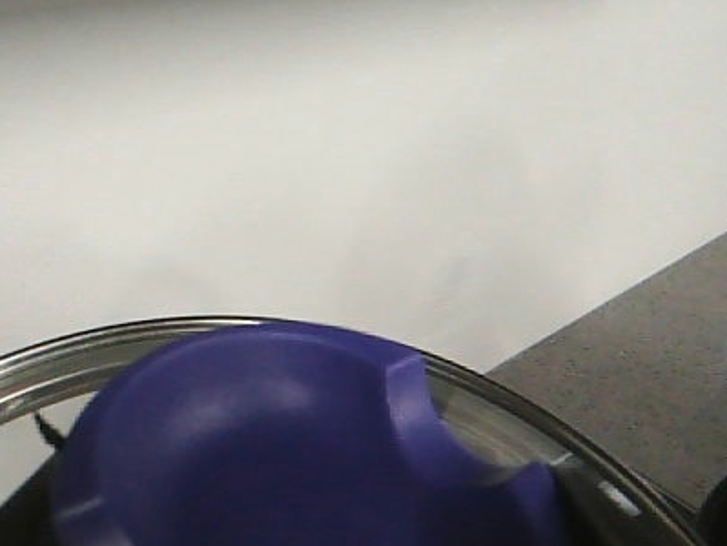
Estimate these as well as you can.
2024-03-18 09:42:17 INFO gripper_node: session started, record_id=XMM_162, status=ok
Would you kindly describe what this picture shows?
A close-up view shows a rounded blue-purple plastic piece in front of a clear, round glass object with a shiny rim, with a white surface and a speckled grey-brown area behind.
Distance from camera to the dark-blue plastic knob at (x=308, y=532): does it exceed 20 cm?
no
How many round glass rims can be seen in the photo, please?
There is one round glass rim.
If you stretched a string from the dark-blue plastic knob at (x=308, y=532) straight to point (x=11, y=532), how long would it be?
3.7 cm
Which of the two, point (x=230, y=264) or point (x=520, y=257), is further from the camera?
point (x=520, y=257)
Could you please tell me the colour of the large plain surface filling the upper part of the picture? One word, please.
White
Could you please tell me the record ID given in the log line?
The record ID is XMM_162.
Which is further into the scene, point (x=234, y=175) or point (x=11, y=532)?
point (x=234, y=175)
